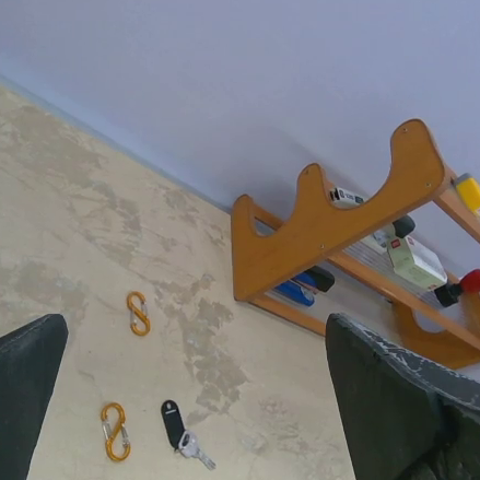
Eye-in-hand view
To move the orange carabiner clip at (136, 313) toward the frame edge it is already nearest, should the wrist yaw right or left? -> right
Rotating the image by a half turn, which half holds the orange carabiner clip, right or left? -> right
